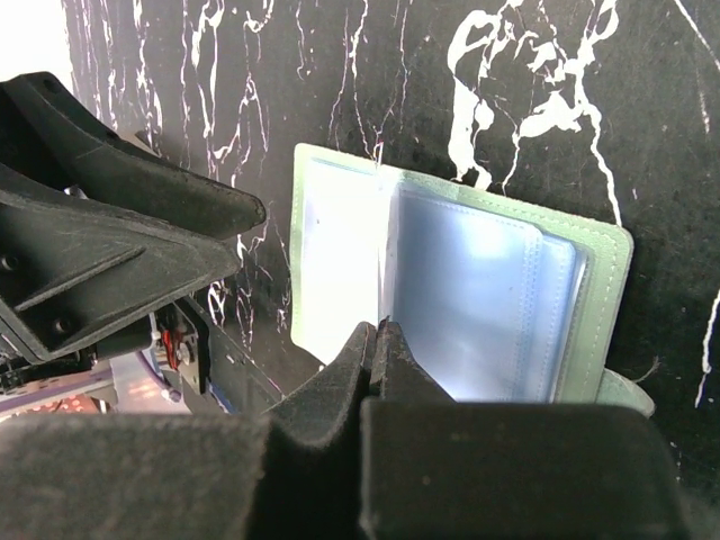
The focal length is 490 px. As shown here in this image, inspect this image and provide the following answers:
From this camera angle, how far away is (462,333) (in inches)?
6.53

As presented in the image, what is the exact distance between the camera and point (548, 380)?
14.3cm

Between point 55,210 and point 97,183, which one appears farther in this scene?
point 97,183

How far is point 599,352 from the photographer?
0.428 ft

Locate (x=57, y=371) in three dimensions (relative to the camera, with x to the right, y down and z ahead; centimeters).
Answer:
(-22.9, 7.8, 39.0)

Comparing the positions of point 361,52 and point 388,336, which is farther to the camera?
point 361,52

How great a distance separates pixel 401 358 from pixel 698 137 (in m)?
0.086

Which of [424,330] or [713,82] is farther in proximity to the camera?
[424,330]

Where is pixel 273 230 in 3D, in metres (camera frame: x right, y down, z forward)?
(-0.047, -0.022, 0.274)

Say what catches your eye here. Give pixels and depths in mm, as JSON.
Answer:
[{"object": "open pockets", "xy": [476, 297], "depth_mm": 160}]

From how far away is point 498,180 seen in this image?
0.500 feet

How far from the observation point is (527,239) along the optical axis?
0.142 metres

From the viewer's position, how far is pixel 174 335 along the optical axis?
0.442m

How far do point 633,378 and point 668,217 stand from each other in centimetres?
4.5

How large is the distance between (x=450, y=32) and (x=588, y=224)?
78 millimetres

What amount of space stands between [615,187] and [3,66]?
68.5 cm

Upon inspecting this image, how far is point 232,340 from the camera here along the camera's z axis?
1.154 ft

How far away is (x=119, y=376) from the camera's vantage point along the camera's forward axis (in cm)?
70.8
